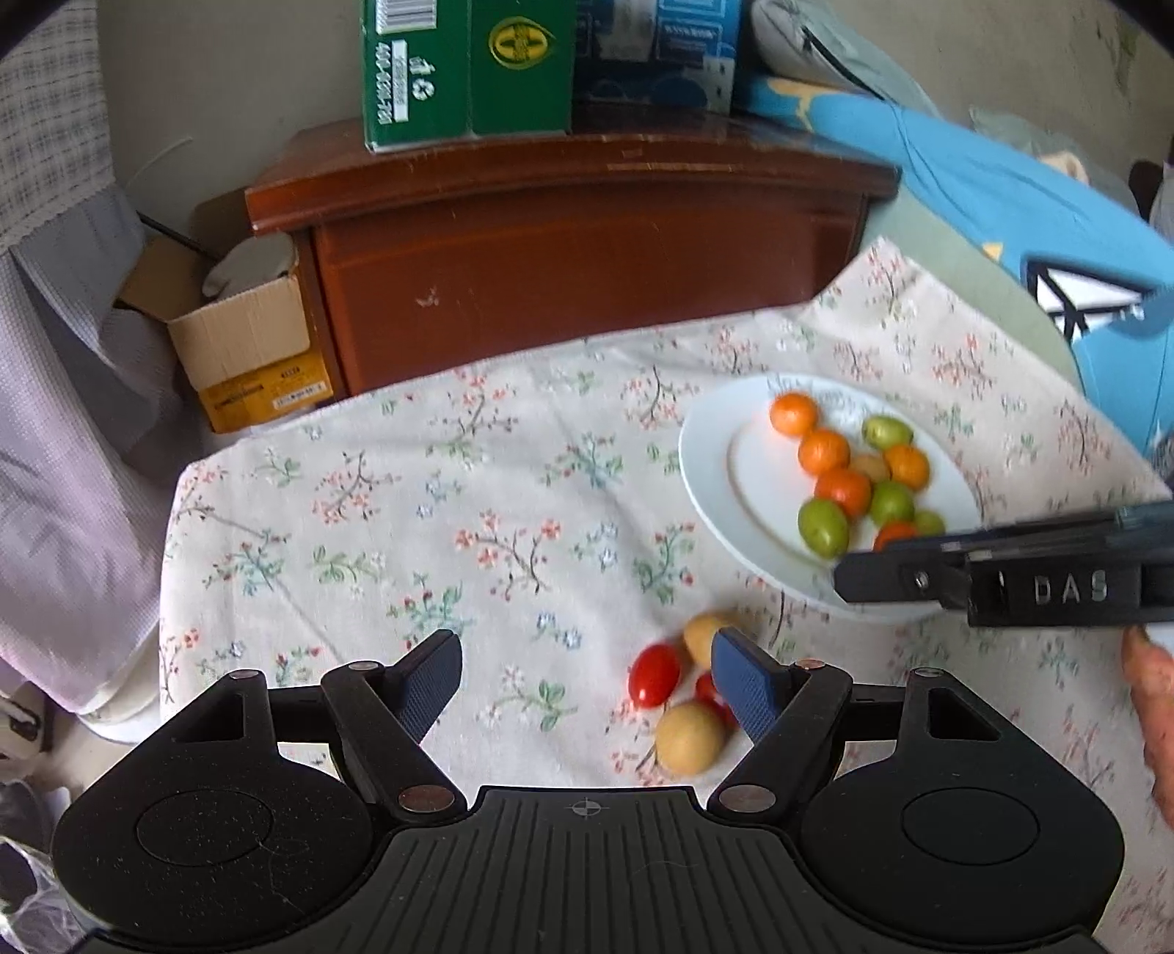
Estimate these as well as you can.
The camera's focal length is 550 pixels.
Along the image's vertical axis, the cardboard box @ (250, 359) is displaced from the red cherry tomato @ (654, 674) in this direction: up.
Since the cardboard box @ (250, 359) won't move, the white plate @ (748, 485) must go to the left in the image to meet it.
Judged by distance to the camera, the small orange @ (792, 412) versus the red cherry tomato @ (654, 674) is farther.
